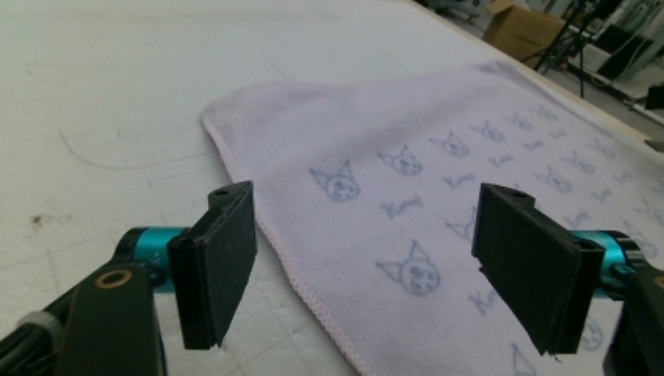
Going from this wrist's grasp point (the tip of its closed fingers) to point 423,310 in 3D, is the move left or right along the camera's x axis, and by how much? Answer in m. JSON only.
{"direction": "right", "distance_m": 0.030}

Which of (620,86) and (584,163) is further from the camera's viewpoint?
(620,86)

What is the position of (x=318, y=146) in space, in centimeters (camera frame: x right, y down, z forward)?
(-0.8, -2.6, 21.0)

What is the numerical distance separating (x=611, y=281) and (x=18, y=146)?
0.220 m

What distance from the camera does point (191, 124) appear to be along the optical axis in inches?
7.64

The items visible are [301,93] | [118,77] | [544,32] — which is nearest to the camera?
[118,77]

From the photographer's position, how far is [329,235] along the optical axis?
0.164 meters

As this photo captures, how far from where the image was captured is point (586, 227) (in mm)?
224

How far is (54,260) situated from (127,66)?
0.474 ft

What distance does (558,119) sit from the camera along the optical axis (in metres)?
0.345

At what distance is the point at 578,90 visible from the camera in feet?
8.199

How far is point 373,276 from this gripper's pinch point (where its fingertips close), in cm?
5.2

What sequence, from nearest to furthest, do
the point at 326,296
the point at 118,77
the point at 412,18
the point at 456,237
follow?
the point at 326,296 → the point at 456,237 → the point at 118,77 → the point at 412,18

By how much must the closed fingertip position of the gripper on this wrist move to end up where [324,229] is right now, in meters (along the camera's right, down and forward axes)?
(-0.013, 0.013, 0.052)

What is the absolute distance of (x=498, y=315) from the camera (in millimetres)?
156

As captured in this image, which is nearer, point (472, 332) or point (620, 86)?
point (472, 332)

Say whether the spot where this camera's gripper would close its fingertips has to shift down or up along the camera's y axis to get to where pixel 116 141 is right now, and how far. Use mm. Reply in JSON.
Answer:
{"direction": "up", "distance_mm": 31}

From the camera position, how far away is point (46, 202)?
0.450ft

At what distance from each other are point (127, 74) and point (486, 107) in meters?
0.294

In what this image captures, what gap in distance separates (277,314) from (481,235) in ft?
0.260

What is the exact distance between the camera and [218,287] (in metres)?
0.072

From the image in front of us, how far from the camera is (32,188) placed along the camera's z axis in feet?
0.459

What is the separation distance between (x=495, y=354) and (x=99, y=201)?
0.590 feet

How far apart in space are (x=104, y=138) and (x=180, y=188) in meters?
0.051

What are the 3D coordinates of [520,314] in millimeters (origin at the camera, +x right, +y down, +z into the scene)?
(45, 30, 80)

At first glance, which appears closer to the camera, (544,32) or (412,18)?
(412,18)

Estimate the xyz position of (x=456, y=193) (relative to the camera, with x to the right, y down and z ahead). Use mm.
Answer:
(78, 3, 213)
